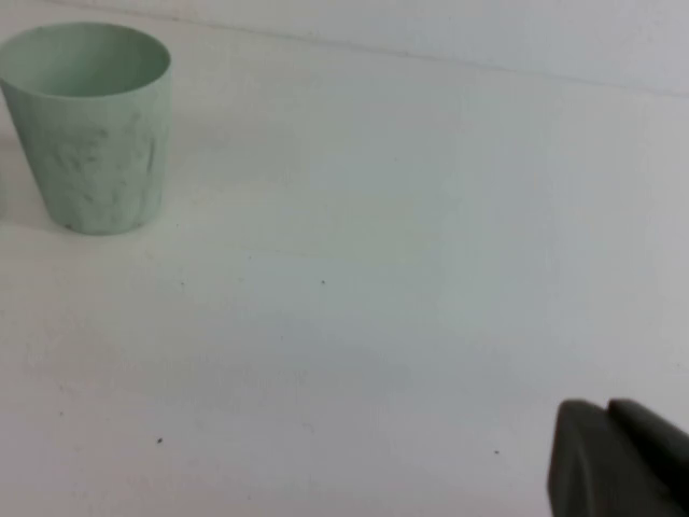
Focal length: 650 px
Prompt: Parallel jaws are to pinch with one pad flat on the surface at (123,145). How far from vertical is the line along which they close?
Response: 81 degrees

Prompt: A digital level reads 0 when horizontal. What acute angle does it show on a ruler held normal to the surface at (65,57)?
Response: 10 degrees

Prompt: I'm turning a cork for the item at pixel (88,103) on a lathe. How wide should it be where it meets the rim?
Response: 7.4 cm

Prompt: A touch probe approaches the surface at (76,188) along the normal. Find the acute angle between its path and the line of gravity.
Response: 80 degrees

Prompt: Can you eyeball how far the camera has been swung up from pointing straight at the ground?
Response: 49 degrees

